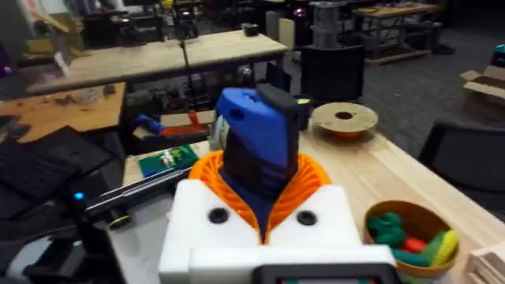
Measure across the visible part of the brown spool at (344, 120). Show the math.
Actual span ≈ 20.2 cm
Edges: (314, 120), (377, 120)
Span in the image = 377 − 314 = 63 px
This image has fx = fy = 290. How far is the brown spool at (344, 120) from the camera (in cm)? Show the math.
Distance = focal length × actual span / span in the image = 290 × 20.2 / 63 = 93.0 cm
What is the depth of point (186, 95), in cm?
269.7
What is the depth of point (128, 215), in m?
0.274
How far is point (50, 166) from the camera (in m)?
0.830
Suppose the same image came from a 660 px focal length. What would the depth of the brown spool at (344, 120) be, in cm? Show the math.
Distance = focal length × actual span / span in the image = 660 × 20.2 / 63 = 211.6 cm
